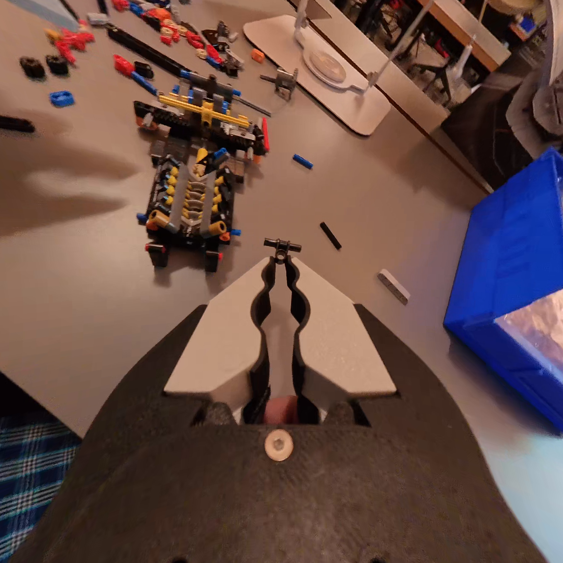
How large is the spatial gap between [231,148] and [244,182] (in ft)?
0.101

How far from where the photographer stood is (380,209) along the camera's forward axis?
0.285 meters

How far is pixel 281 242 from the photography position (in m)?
0.148

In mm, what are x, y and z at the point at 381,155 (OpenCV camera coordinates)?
(142, -181, 338)

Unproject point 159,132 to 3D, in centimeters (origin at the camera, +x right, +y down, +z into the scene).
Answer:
(-10.4, -12.7, 20.2)

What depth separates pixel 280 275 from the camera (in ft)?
0.638

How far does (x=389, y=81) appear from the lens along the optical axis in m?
0.465

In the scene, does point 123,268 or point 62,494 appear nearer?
point 62,494

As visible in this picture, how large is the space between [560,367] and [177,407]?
0.345m

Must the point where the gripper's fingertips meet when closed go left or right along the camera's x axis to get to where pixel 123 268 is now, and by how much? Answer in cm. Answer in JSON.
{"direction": "left", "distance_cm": 10.1}

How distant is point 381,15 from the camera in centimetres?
303.6

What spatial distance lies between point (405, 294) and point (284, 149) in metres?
0.199

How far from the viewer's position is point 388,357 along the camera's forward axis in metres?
0.073

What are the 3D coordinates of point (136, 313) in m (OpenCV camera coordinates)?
(-0.088, 0.020, 0.144)

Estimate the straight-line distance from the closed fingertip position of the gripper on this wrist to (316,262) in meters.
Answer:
0.070

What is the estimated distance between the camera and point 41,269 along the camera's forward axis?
0.439 feet

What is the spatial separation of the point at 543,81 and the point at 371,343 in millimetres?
450

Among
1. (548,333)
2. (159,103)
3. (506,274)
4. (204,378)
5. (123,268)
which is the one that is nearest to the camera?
(204,378)

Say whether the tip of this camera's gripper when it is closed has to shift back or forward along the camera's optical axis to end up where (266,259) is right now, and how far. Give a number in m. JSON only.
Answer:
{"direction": "back", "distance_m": 0.026}

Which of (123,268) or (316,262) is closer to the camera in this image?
(123,268)

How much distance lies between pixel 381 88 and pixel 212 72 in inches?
13.22

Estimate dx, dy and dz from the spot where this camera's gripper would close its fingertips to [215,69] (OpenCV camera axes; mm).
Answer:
(-75, -222, 112)

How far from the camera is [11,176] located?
0.477 ft

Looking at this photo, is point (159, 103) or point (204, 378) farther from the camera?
point (159, 103)

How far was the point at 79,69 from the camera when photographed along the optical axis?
0.194 m

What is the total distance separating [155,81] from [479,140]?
0.540 meters

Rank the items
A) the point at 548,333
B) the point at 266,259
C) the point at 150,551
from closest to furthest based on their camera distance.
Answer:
the point at 150,551 < the point at 266,259 < the point at 548,333
